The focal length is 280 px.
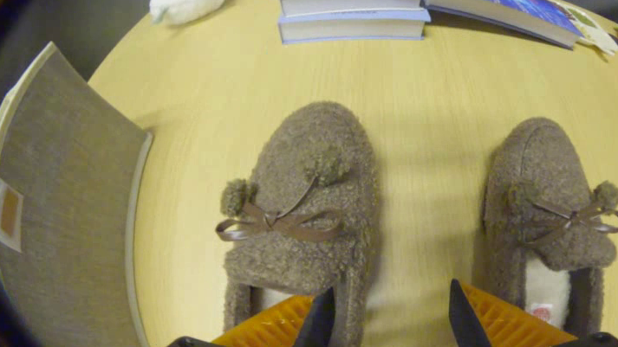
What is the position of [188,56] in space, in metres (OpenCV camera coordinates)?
(-0.178, -0.176, 0.333)

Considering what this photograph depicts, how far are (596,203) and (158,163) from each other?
344mm

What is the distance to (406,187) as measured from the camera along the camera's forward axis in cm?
19.7

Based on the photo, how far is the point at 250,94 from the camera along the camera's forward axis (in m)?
0.269

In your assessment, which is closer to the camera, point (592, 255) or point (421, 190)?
point (592, 255)

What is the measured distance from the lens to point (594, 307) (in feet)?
0.258

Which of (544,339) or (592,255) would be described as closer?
(544,339)

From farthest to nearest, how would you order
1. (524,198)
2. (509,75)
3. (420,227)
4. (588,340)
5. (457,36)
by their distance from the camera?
1. (457,36)
2. (509,75)
3. (420,227)
4. (524,198)
5. (588,340)

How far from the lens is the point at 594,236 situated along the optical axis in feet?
0.291

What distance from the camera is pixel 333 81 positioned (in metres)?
0.260

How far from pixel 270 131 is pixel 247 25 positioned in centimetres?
22.7

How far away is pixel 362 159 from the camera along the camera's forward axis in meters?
0.164

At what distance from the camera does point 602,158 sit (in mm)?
171

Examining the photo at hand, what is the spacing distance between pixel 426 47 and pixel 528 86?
126 mm

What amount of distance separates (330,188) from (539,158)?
0.132 meters

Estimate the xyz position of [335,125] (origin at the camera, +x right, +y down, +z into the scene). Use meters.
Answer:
(0.016, -0.034, 0.173)

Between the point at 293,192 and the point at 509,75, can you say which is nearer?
the point at 293,192

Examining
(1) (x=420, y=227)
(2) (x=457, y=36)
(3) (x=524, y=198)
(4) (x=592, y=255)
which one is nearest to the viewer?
(4) (x=592, y=255)

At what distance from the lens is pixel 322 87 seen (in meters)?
0.258

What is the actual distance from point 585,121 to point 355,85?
260mm

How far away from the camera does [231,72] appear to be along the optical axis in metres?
0.293

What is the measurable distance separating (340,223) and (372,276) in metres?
0.066

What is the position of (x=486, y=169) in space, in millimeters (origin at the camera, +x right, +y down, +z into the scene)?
(138, -5, 192)
